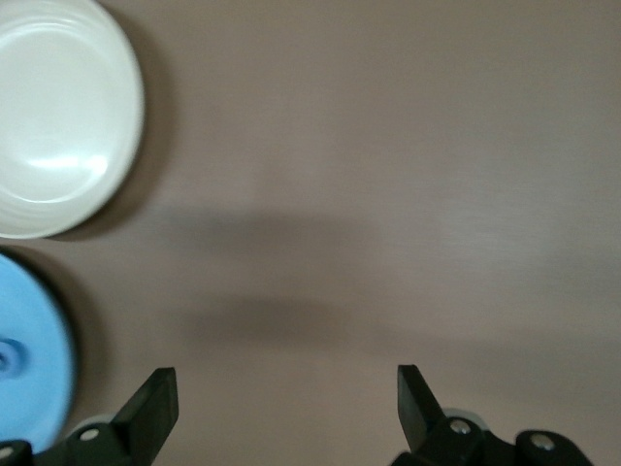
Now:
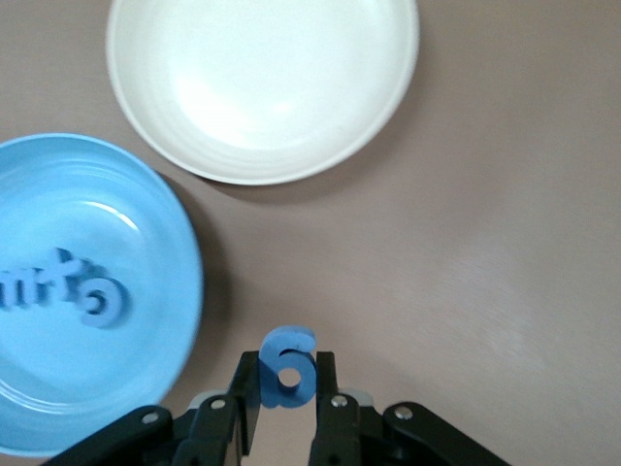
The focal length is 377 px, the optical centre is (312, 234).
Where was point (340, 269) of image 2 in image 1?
[170, 263]
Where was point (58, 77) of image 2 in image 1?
out of view
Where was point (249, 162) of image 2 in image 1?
[66, 209]
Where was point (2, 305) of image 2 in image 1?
out of view
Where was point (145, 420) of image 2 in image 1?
on the gripper
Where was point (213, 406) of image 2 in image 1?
on the gripper
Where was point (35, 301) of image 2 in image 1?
out of view
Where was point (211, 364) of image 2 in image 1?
[106, 373]
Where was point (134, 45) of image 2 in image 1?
out of view
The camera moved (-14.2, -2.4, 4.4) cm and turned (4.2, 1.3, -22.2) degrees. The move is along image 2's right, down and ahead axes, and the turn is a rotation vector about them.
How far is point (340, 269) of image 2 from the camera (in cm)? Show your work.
Match in image 1: (170, 263)
Lens distortion: small
With the camera's turn undone = (170, 263) rotated by (-4.2, -1.3, 22.2) degrees = (154, 232)
Parallax in x = 154 − 340 = -186 px
Pixels from centre = 154 − 312 = -158 px
Depth = (focal length × move right − pixels from centre × move ahead) ÷ parallax = (377 × (-14.2) − (-158) × 4.4) ÷ (-186) = (-5353.4 − (-695.2)) ÷ (-186) = -4658.2 ÷ (-186) = 25.0 cm
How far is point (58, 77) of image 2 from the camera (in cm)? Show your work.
Match in image 1: out of view, so can't triangulate
Depth by eye ≈ 27.5 cm
